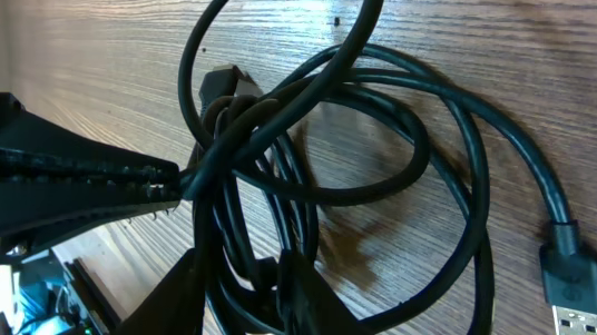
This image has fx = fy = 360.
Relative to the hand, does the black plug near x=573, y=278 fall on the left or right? right
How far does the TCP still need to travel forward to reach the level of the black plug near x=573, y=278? 1.4 cm
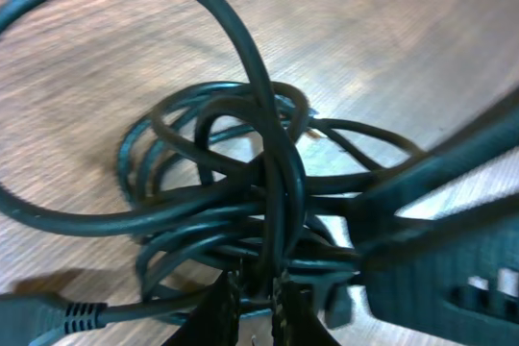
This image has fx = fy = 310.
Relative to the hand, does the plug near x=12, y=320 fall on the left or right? left
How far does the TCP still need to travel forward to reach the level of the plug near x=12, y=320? 0.6 cm
